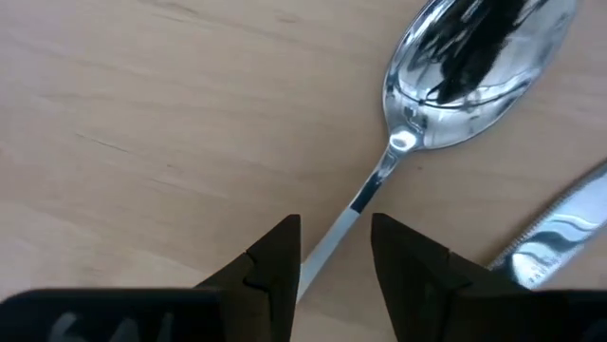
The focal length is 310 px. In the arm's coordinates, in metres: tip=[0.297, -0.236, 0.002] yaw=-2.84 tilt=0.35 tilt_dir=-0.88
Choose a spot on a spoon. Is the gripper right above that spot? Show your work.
Spoon: at (479, 46)
Where the gripper would land: (335, 220)
Error right in the picture ≈ 0.044 m
Error up in the picture ≈ 0.058 m
Picture right, in the arm's axes = (cos(yaw), sin(yaw)) = (cos(-2.84), sin(-2.84)) = (-0.955, -0.297)
Picture up, in the arm's axes = (-sin(yaw), cos(yaw)) = (0.297, -0.955)
Move = error right × picture right + error up × picture up = 0.044 × (-0.955, -0.297) + 0.058 × (0.297, -0.955) = (-0.025, -0.068) m
Target = tip + move = (0.297, -0.236) + (-0.025, -0.068) = (0.272, -0.304) m
Distance to move = √((-0.025)² + (-0.068)²) = 0.072 m
Lined up (within 0.02 m)? 0.072 ≥ 0.02, so no
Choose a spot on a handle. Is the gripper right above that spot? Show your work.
Handle: at (317, 259)
Where the gripper would land: (335, 220)
Error right in the picture ≈ -0.007 m
Error up in the picture ≈ -0.016 m
Picture right, in the arm's axes = (cos(yaw), sin(yaw)) = (cos(-2.84), sin(-2.84)) = (-0.955, -0.297)
Picture up, in the arm's axes = (-sin(yaw), cos(yaw)) = (0.297, -0.955)
Move = error right × picture right + error up × picture up = -0.007 × (-0.955, -0.297) + (-0.016) × (0.297, -0.955) = (0.002, 0.017) m
Target = tip + move = (0.297, -0.236) + (0.002, 0.017) = (0.299, -0.219) m
Distance to move = √(0.002² + 0.017²) = 0.017 m
Lined up (within 0.02 m)? 0.017 < 0.02, so yes
